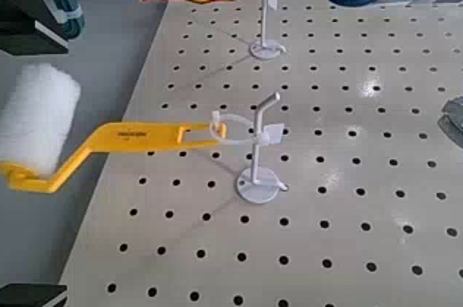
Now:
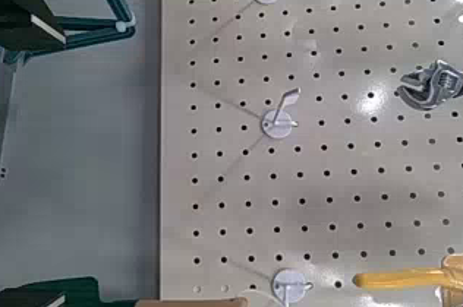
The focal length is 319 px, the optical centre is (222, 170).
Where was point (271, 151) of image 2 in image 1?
[244, 220]
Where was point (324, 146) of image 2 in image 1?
[325, 223]
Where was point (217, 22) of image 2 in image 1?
[204, 71]
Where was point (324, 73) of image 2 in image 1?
[328, 131]
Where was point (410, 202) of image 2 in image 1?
out of view
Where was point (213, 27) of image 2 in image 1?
[198, 74]
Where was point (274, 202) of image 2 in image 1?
[238, 301]
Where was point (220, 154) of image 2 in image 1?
[170, 215]
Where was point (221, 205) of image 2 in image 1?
[153, 290]
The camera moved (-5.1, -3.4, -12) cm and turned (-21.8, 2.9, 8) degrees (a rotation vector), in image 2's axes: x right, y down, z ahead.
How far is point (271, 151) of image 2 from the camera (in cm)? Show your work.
Same point in image 1: (244, 220)
Lens distortion: small
Corrected for the turn = (244, 220) rotated by (21.8, -2.9, -8) degrees = (226, 95)
Shift in y = 95 - 151 = -56 px
Pixels from centre = 95 - 170 = -75 px
Depth = (focal length × move down - pixels from centre × move ahead) / shift = (319 × (-3.4) - (-75) × (-12)) / (-56) = (-1084.6 - 900) / (-56) = -1984.6 / (-56) = 35.4 cm
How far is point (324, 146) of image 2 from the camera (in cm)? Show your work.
Same point in image 1: (325, 223)
Lens distortion: small
Corrected for the turn = (325, 223) rotated by (21.8, -2.9, -8) degrees = (307, 87)
Shift in y = 87 - 146 = -59 px
Pixels from centre = 87 - 170 = -83 px
Depth = (focal length × move down - pixels from centre × move ahead) / shift = (319 × (-3.4) - (-83) × (-12)) / (-59) = (-1084.6 - 996) / (-59) = -2080.6 / (-59) = 35.3 cm
